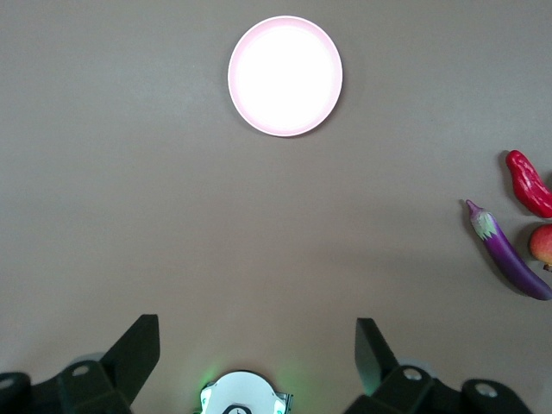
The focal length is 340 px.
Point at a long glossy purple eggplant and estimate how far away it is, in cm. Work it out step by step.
Pixel: (512, 266)
Endpoints: (494, 261), (512, 247)
Size in pixels = √((512 − 494)² + (261 − 247)²) = 23 px
Actual size ≈ 4.0 cm
Distance from the camera = focal length × actual size / size in pixels = 340 × 4.0 / 23 = 59.1 cm
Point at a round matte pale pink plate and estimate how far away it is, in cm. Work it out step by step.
Pixel: (285, 69)
Endpoints: (243, 117), (326, 34)
Size in pixels = √((326 − 243)² + (117 − 34)²) = 117 px
Actual size ≈ 19.7 cm
Distance from the camera = focal length × actual size / size in pixels = 340 × 19.7 / 117 = 57.2 cm
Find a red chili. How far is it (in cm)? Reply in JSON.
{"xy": [531, 191], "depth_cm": 58.4}
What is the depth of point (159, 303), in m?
0.707
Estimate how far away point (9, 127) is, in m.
0.648
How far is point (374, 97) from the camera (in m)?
0.596
